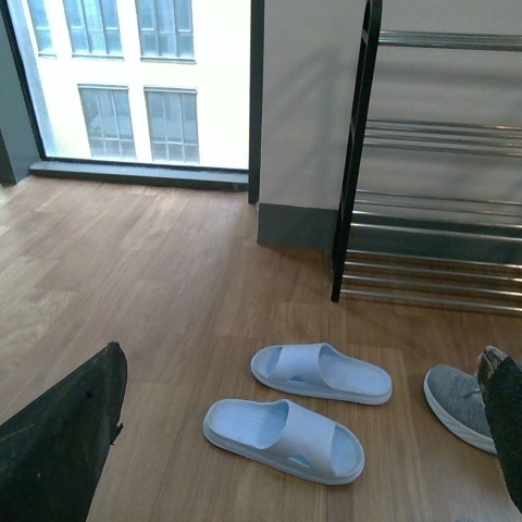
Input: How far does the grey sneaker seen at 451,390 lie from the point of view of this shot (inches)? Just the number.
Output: 26.8
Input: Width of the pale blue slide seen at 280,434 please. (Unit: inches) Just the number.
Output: 3.5
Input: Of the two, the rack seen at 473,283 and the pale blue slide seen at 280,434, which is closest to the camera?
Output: pale blue slide
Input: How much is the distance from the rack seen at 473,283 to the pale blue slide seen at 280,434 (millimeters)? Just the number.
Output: 598
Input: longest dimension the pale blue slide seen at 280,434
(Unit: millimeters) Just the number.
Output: 225
